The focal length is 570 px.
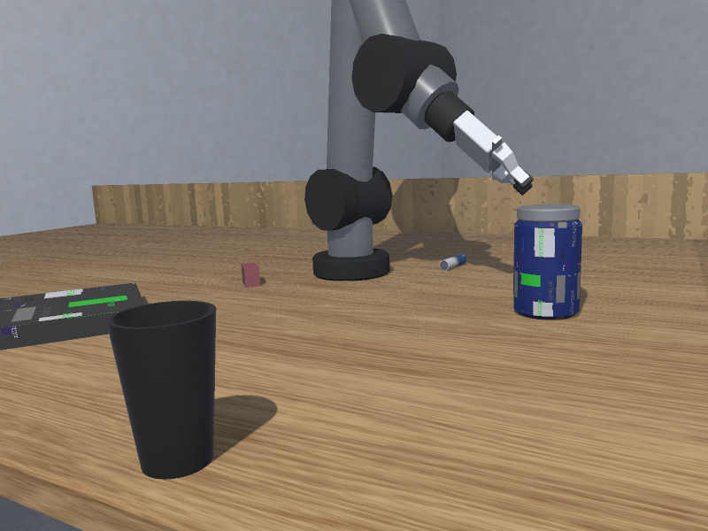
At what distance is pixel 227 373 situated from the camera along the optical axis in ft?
1.749

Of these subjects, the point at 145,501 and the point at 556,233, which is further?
the point at 556,233

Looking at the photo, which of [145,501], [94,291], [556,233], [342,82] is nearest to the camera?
[145,501]

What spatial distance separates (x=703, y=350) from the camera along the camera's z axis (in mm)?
545

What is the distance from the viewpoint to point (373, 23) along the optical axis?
2.582 ft

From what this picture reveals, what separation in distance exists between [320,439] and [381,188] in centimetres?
59.8

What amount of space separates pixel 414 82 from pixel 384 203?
0.245 m

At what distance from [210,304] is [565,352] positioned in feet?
1.156

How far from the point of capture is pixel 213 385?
37.0 centimetres

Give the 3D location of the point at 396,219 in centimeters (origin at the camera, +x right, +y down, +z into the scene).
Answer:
(11.4, -12.1, 151.1)

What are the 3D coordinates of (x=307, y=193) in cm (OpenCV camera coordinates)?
(-7.7, -12.0, 94.6)

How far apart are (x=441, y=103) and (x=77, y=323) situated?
52.3 cm

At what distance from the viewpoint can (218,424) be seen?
1.412 feet

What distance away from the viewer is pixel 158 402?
34.2 cm

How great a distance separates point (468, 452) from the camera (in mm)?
375

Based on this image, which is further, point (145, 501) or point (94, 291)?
point (94, 291)

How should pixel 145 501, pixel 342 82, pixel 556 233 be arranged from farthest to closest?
pixel 342 82, pixel 556 233, pixel 145 501

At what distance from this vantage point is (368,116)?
893 mm

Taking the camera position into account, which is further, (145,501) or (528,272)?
(528,272)

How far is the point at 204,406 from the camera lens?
0.361 meters

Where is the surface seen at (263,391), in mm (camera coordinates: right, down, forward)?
(-78, 108, 488)

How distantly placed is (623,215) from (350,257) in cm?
67.8

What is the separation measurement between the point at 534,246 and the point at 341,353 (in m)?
0.254
